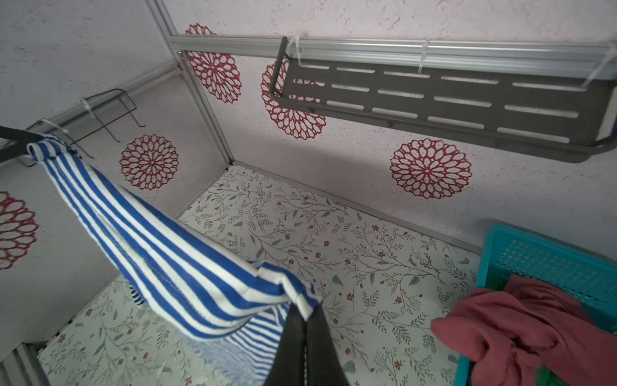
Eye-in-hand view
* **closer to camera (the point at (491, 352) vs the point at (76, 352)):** The point at (491, 352)
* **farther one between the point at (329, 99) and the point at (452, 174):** The point at (452, 174)
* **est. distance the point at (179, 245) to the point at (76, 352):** 68.1 cm
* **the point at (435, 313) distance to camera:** 46.7 cm
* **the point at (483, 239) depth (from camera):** 54.6 cm
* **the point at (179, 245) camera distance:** 14.5 cm
